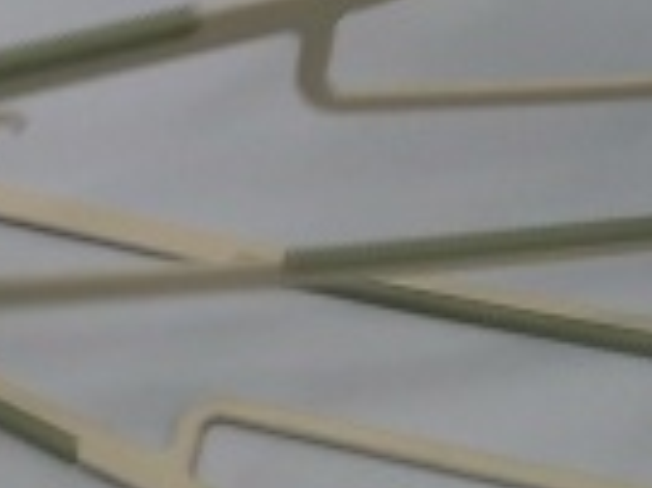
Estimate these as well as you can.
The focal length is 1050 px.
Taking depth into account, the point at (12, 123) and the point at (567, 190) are seven inches apart.
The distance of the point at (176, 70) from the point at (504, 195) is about five inches.
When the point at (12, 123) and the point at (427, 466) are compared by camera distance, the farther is the point at (12, 123).
